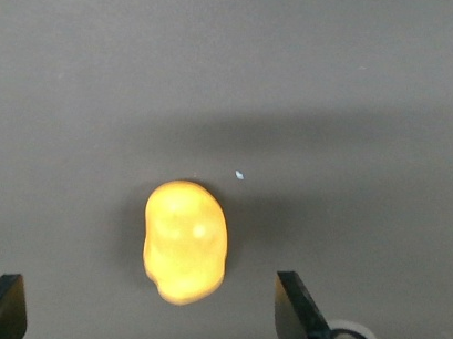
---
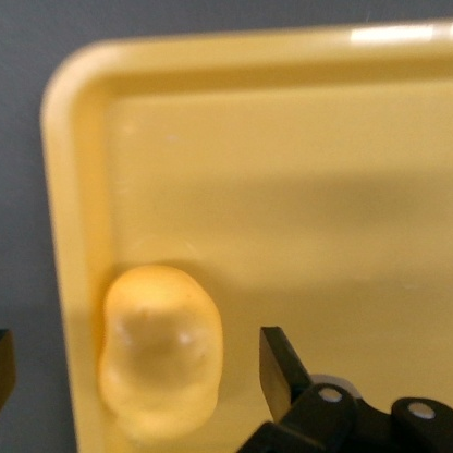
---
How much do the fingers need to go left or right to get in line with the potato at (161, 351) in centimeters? 0.9 right
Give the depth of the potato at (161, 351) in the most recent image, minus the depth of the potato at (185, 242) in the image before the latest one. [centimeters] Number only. -10.5
